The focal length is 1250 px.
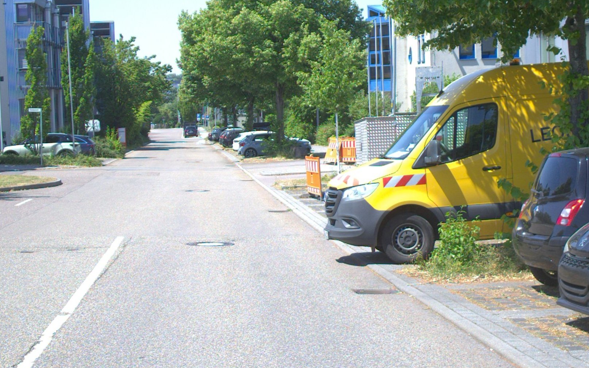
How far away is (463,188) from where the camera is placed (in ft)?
54.3

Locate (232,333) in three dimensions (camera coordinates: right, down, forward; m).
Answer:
(-0.55, 1.31, 11.04)

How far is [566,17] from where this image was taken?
52.3 feet

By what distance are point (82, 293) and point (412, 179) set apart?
4752 millimetres

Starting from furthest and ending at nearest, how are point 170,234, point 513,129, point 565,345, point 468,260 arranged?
point 170,234 → point 513,129 → point 468,260 → point 565,345

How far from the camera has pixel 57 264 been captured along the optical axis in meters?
17.9

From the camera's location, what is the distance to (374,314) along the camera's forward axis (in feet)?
40.0

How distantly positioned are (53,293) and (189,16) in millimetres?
52597

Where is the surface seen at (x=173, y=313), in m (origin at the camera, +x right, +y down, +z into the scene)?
(-1.21, 1.28, 12.51)

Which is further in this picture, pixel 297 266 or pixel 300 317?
pixel 297 266

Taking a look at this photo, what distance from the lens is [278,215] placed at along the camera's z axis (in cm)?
2796

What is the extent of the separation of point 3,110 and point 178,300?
5563 cm

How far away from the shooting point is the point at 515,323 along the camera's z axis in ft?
36.5

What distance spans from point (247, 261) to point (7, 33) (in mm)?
54702

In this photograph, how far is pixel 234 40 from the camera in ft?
212

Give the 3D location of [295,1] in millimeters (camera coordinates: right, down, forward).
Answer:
(61, -8881, 61403)

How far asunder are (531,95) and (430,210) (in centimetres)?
202

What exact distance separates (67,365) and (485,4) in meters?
6.85

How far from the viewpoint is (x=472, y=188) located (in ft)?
54.3

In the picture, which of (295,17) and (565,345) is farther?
(295,17)

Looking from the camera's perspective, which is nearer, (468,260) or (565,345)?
(565,345)

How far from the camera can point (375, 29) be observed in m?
64.8

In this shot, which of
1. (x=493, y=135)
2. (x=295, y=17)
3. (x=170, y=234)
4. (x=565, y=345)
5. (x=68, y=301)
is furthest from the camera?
(x=295, y=17)
